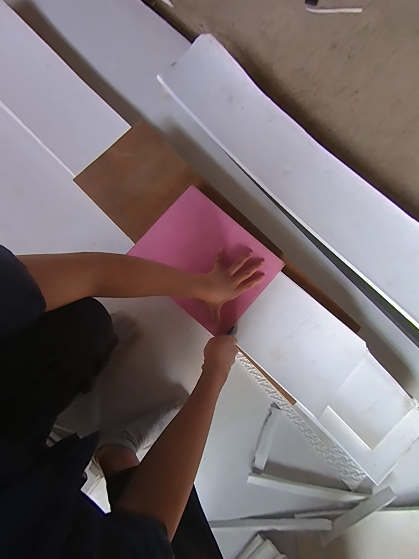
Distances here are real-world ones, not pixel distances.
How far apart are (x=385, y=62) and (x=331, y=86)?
0.21m

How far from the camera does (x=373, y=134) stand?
0.81 m

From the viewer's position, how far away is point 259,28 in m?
0.86

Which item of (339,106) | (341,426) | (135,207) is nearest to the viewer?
(341,426)

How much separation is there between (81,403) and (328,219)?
2.307 ft

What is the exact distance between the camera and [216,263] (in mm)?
527

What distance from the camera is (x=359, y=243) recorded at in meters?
0.64

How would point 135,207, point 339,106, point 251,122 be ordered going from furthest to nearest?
point 339,106, point 251,122, point 135,207

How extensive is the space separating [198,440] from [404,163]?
953mm

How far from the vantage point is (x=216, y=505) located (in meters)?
0.53

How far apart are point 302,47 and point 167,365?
3.581ft

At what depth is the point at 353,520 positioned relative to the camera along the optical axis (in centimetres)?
51.8

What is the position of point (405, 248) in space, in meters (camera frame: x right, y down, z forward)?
(0.474, -0.074, 0.626)

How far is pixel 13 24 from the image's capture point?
68.9cm

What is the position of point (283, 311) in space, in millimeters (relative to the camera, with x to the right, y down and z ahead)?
(157, 68, 550)

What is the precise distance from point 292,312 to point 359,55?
93.3 centimetres

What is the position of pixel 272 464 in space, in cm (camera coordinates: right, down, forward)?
(13.4, 39.1, 54.9)

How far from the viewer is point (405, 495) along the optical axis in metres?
0.55

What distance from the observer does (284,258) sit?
57.9 cm

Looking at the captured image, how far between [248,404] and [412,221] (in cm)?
58.9

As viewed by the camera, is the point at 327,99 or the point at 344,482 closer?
the point at 344,482

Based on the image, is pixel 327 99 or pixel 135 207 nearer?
pixel 135 207
